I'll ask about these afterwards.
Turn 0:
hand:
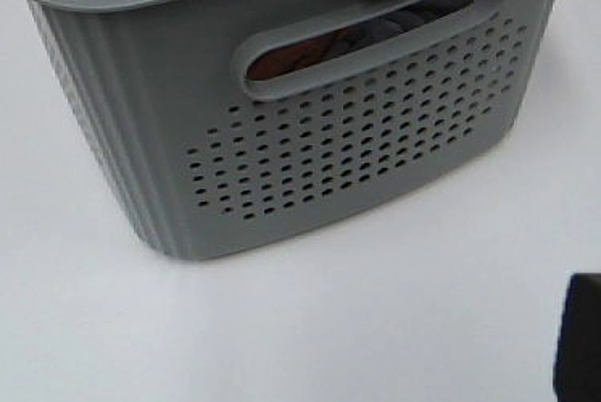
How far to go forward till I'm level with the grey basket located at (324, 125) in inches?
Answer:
9.2 inches
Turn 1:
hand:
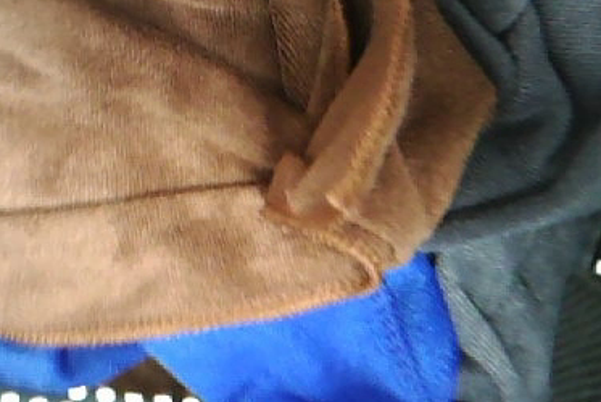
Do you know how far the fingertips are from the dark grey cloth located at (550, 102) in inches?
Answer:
5.1 inches
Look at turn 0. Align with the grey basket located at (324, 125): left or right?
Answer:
right
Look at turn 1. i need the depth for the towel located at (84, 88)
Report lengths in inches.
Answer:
8.6 inches
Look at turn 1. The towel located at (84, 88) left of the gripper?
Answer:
yes
